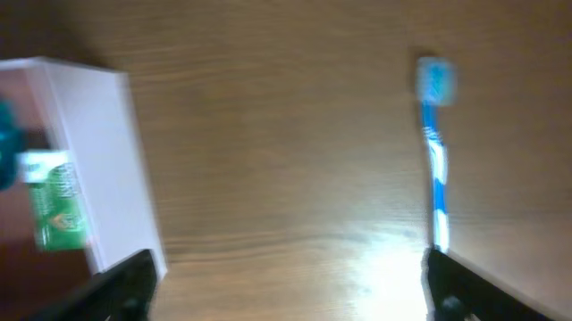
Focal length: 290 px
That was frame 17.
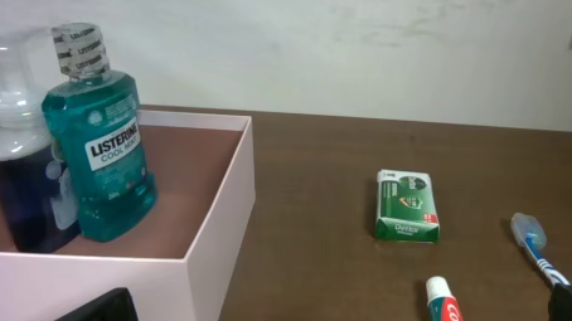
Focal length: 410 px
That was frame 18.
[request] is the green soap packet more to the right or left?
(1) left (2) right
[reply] (2) right
